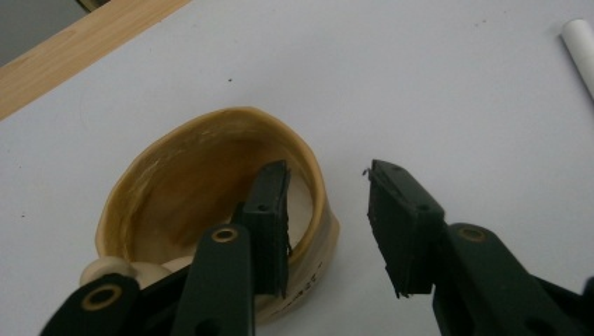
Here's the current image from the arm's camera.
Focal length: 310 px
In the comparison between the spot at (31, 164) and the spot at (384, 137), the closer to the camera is the spot at (384, 137).
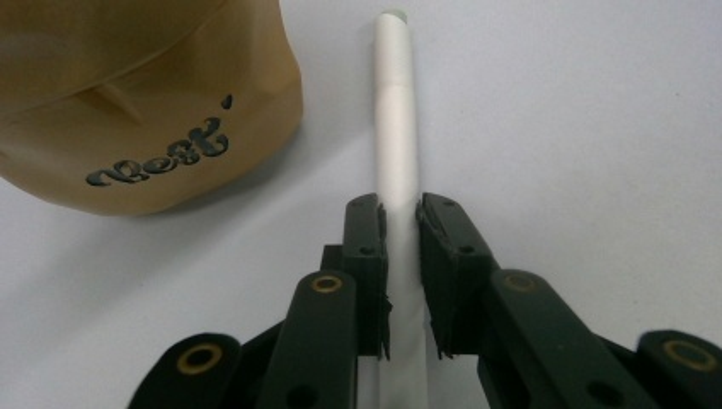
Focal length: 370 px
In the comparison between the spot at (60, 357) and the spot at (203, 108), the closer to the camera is the spot at (203, 108).
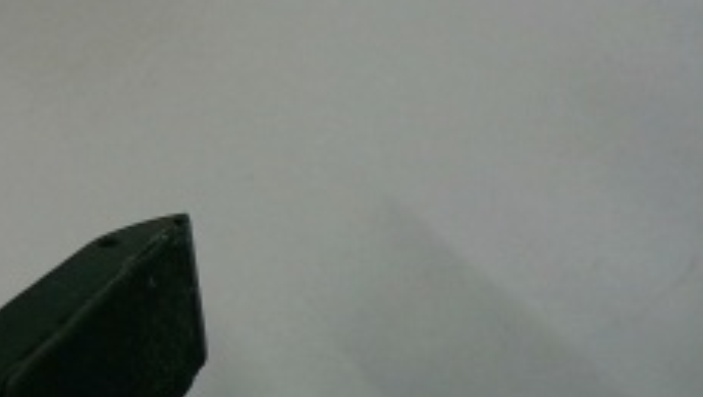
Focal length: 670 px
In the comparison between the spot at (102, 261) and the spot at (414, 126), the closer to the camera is the spot at (102, 261).
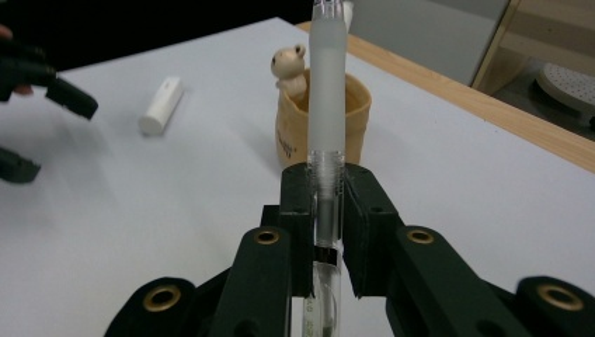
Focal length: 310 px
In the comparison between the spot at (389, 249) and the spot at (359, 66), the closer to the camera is the spot at (389, 249).
